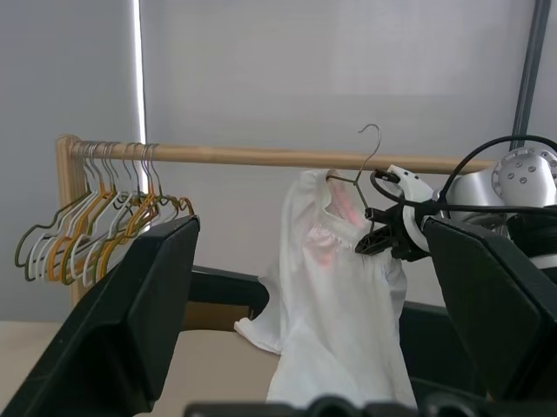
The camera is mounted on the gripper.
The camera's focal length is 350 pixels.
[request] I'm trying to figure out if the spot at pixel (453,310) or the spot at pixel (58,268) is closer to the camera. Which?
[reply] the spot at pixel (453,310)
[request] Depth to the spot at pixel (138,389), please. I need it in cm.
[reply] approximately 7.1 centimetres
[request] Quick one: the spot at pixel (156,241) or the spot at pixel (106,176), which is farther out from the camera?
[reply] the spot at pixel (106,176)
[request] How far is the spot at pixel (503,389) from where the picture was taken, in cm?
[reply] approximately 6.9 centimetres
